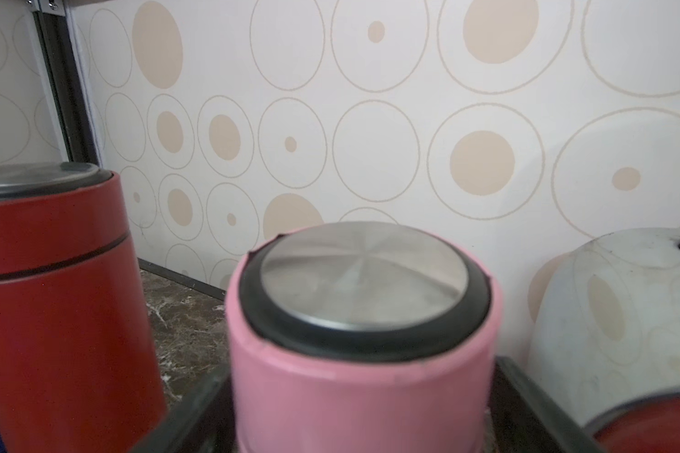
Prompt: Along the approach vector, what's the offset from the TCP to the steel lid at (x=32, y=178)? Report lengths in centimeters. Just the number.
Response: 5.4

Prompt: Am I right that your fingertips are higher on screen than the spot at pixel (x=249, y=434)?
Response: yes

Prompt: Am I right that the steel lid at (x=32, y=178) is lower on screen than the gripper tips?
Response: no

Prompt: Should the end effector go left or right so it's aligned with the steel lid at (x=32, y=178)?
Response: left

